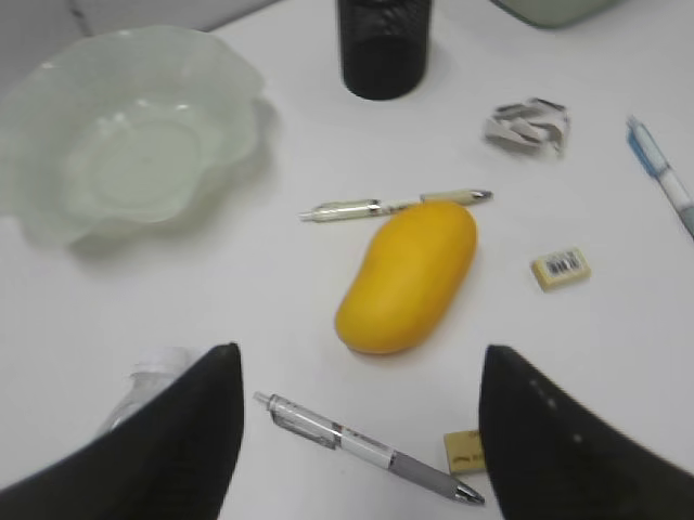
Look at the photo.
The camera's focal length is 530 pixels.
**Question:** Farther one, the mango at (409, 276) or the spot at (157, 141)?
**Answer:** the spot at (157, 141)

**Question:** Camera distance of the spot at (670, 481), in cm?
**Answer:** approx. 6.9 cm

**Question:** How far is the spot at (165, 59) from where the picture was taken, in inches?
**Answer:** approx. 18.5 in

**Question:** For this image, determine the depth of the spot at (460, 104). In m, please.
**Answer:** approx. 0.467 m

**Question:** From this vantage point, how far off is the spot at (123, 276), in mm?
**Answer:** approx. 400 mm

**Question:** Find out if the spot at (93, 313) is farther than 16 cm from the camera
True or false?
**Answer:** true

